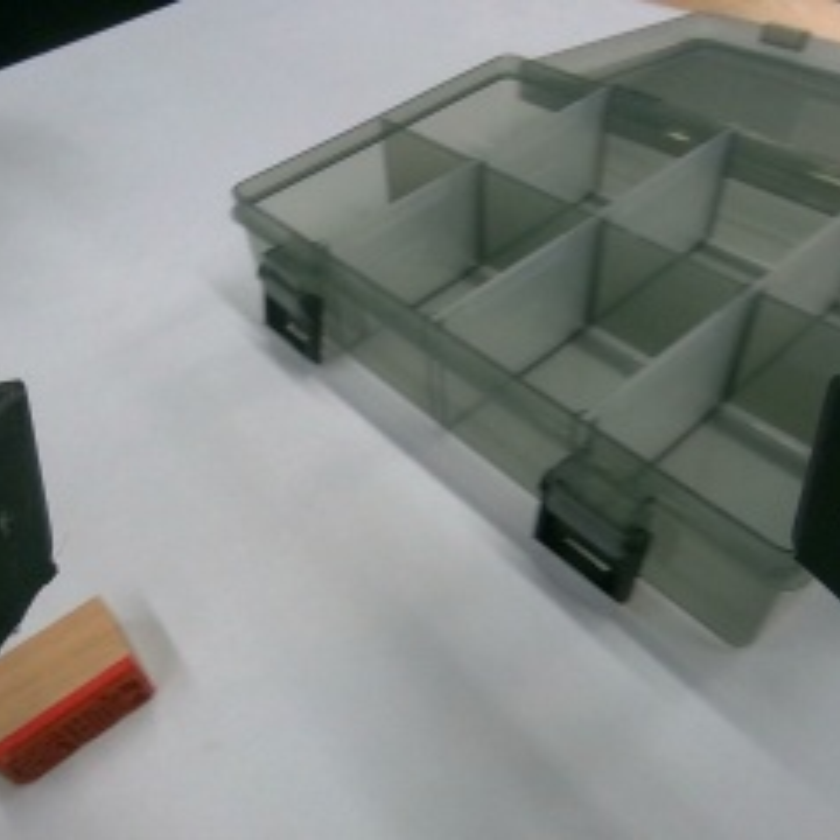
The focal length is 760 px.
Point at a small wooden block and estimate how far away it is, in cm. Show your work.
Position in the image: (64, 684)
Endpoints: (22, 646), (84, 739)
Apparent size = √((84 - 22)² + (739 - 646)²) = 112 px
Real size ≈ 2.6 cm
Depth = focal length · real size / apparent size = 760 · 2.6 / 112 = 17.6 cm
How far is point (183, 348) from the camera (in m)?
0.26
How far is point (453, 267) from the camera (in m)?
0.26
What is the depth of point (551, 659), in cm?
17.2
